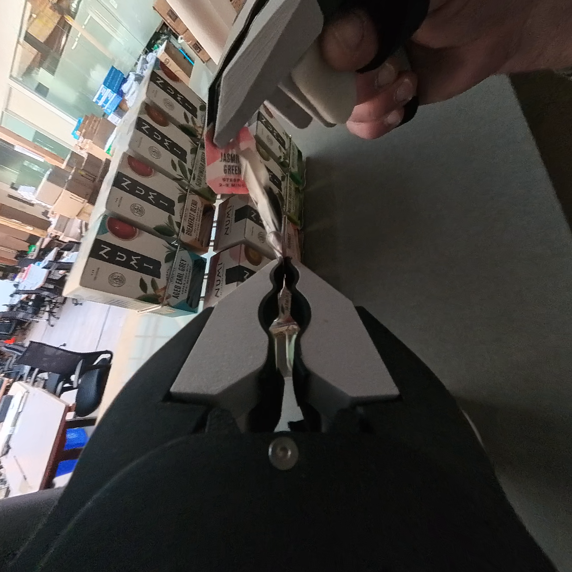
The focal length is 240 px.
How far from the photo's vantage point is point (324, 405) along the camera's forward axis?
0.07 meters

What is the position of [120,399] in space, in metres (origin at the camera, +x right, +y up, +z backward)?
(-0.043, -0.030, -0.063)

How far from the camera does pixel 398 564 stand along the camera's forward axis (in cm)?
3.7

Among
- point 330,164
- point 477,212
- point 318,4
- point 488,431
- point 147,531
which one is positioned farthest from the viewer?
point 330,164

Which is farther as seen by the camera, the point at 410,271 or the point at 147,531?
the point at 410,271

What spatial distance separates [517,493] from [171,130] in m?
0.57

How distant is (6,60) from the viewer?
4.82 metres

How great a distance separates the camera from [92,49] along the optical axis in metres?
4.75

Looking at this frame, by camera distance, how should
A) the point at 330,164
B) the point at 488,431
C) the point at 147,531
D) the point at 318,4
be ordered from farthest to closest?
the point at 330,164, the point at 488,431, the point at 318,4, the point at 147,531

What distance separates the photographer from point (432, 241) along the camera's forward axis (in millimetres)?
313

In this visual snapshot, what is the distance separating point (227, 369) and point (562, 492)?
1.013 feet

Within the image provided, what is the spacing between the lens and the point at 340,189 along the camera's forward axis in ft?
1.42

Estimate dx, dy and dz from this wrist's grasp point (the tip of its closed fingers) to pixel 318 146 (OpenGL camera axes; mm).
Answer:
(68, 278, -353)

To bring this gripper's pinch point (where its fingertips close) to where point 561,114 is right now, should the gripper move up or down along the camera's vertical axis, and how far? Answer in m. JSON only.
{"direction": "up", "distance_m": 0.249}

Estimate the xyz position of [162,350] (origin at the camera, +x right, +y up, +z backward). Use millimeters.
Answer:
(-39, -21, -77)

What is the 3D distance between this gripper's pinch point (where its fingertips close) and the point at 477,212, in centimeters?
28.2

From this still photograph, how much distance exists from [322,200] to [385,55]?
348 millimetres

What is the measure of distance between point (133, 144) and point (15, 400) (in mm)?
4369

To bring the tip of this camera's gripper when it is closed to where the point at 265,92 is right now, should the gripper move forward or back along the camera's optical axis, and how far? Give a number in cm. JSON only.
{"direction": "back", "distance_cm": 4.9}

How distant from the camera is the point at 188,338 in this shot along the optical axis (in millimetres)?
81

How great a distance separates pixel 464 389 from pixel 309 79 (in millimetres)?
304

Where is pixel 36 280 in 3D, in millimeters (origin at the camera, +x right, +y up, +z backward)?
(-4833, 107, -4648)

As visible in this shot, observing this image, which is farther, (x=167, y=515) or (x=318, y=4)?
(x=318, y=4)

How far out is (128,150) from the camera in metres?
0.30

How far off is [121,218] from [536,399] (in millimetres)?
463

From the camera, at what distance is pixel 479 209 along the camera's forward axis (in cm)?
29.2

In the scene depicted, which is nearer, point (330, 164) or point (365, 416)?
point (365, 416)
